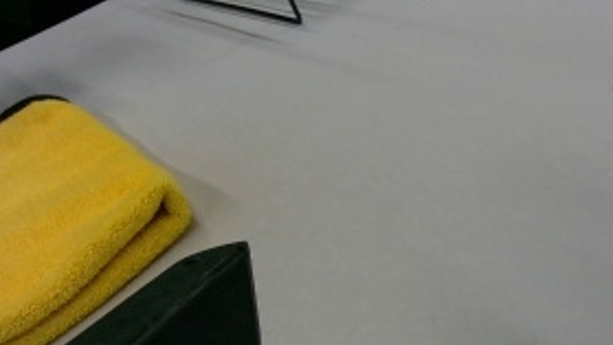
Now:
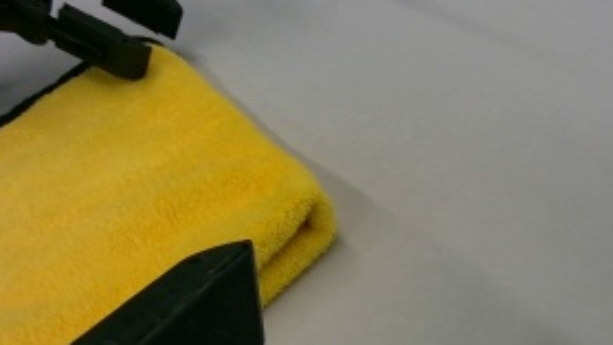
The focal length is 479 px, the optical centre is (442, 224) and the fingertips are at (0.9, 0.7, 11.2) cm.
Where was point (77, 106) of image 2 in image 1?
out of view
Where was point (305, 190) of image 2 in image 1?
[157, 182]
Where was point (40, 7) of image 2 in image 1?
out of view
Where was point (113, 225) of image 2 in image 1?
[10, 232]
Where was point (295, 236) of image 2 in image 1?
[153, 220]
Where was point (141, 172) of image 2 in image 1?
[40, 194]
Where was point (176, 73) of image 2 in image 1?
[76, 120]
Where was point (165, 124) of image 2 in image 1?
[64, 158]
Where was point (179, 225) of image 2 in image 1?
[65, 226]
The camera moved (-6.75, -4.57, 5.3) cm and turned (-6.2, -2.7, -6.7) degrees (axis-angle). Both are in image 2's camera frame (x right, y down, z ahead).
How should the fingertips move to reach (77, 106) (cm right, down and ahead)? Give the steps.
Same point in image 1: out of view, so can't triangulate
Depth by eye ~ 25.1 cm
Right of the camera ~ -19.3 cm
Down from the camera ~ -6.2 cm
From the fingertips = (right, down, depth) - fingertips = (-19.3, -6.2, 25.1) - (0.9, 0.7, 11.2) = (-20.2, -6.9, 13.9) cm
Is that point where the fingertips would close? no
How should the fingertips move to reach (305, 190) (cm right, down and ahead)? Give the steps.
Same point in image 1: (157, 182)
Lens distortion: small
Without the rotation = (157, 182) rotated by (6.2, 2.7, 6.7) degrees = (191, 99)
Parallax in x = 191 - 305 = -114 px
Pixels from centre = 191 - 442 = -251 px
Depth = (focal length * move right - pixels from centre * move ahead) / parallax = (479 * (-6.75) - (-251) * 5.3) / (-114) = (-3233.25 - (-1330.3)) / (-114) = -1902.95 / (-114) = 16.7 cm
Right of the camera = (x - centre x) * depth / focal length = (305 - 442) * 16.7 / 479 = -4.8 cm
Down from the camera = (y - centre y) * depth / focal length = (190 - 224) * 16.7 / 479 = -1.2 cm
From the fingertips = (right, down, depth) - fingertips = (-4.8, -1.2, 16.7) - (0.9, 0.7, 11.2) = (-5.7, -1.9, 5.5) cm
Is that point where the fingertips would close? no
